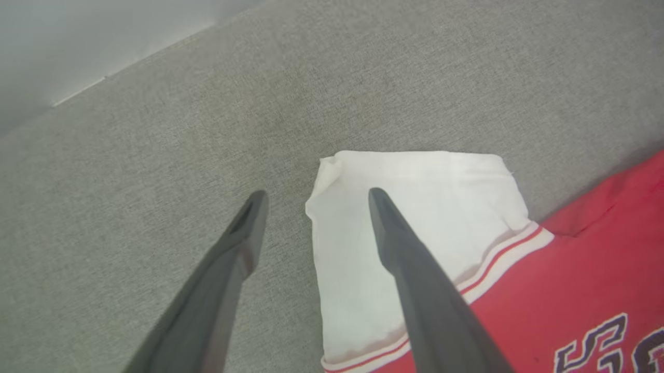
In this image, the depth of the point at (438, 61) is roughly 18 cm.
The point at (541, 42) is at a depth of 19 cm.
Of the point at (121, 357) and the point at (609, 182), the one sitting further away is the point at (609, 182).
